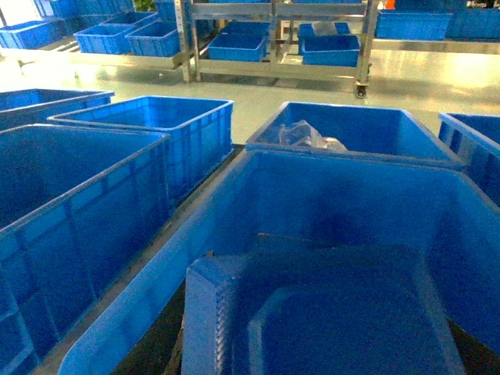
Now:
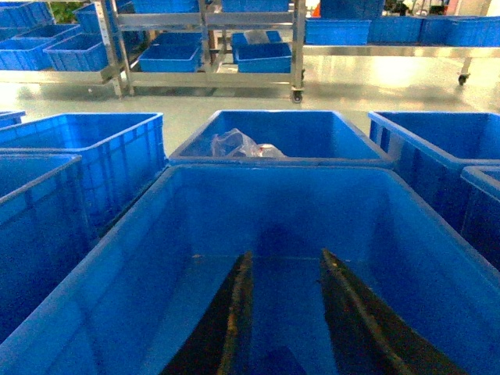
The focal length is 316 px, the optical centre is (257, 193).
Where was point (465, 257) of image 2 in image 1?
out of view
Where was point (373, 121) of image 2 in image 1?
[444, 122]
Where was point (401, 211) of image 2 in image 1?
[469, 212]
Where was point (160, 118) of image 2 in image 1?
[231, 105]
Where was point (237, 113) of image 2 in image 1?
[303, 105]
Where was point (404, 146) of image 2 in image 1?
[476, 150]
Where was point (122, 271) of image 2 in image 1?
[213, 234]
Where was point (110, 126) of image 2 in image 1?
[185, 110]
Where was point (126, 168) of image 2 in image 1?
[201, 149]
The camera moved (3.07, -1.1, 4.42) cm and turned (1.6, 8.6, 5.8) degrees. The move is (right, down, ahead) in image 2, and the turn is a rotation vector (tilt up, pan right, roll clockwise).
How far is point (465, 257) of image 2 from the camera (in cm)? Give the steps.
Same point in image 1: out of view, so can't triangulate
Depth ~ 25.4 cm
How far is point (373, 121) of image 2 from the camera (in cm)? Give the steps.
Same point in image 1: (444, 122)
Lens distortion: small
Without the rotation = (444, 122) rotated by (-1.6, -8.6, -5.8) degrees = (377, 121)
Parallax in x = 377 - 373 = 4 px, too small to triangulate
Depth ~ 82.6 cm
